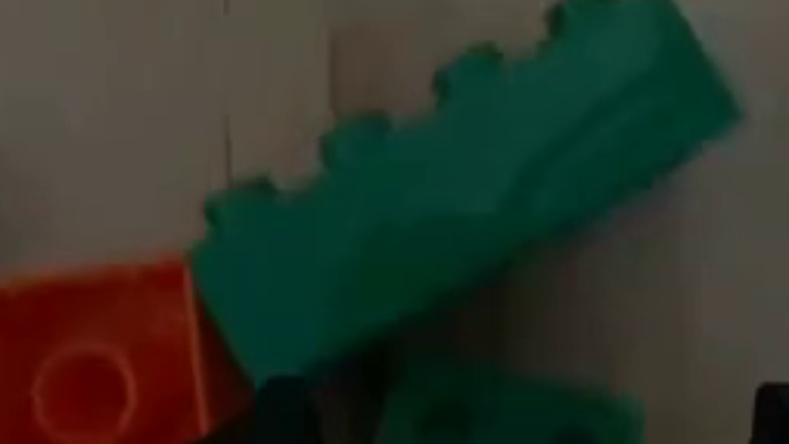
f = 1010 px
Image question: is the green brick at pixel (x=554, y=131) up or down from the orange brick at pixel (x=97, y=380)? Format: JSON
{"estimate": "up"}
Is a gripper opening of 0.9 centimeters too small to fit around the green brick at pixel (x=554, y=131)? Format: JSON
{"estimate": true}
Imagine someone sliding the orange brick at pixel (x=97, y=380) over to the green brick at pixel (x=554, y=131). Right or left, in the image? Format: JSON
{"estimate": "right"}
